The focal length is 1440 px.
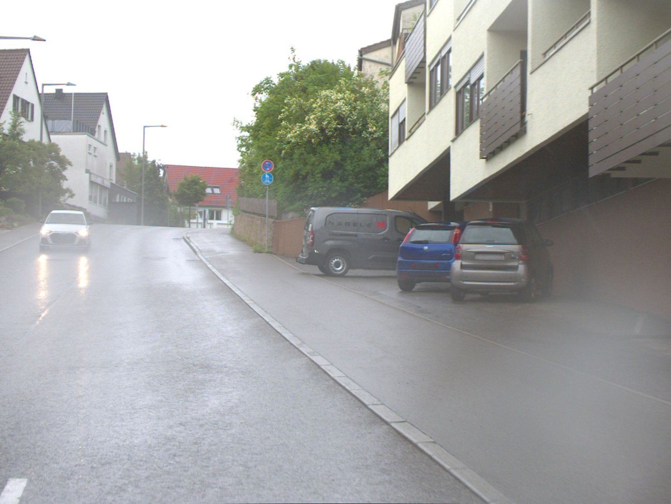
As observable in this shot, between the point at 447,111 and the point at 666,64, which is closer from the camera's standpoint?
the point at 666,64

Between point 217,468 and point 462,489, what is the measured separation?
5.54 ft

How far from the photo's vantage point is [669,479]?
869 cm

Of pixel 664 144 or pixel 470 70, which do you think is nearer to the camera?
pixel 664 144

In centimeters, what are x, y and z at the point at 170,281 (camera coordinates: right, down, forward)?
(-392, 70, 3407)

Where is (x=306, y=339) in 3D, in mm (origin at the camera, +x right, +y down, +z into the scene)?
(-377, 1145, 18870)

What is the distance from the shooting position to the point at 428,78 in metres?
41.4

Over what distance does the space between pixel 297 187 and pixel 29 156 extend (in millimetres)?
31014

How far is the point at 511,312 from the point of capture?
25.1m

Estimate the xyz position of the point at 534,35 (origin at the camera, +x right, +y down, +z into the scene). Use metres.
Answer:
(4.04, -4.36, 29.25)

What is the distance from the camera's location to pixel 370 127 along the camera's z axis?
50704 mm

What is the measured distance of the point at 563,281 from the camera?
94.1ft

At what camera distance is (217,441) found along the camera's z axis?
10.5 meters

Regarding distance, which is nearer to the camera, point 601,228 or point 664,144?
point 664,144

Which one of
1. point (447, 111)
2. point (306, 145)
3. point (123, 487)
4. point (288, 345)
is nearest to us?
point (123, 487)

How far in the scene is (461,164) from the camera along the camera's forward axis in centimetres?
3349

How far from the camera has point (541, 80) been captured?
81.6ft

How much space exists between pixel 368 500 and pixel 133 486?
1.45 m

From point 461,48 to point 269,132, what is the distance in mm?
21508

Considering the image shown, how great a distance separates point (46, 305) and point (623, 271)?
34.3 feet

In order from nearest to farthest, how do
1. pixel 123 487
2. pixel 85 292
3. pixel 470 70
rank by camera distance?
pixel 123 487 < pixel 85 292 < pixel 470 70

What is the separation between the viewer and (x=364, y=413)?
11965 mm

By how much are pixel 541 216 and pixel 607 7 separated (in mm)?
13211
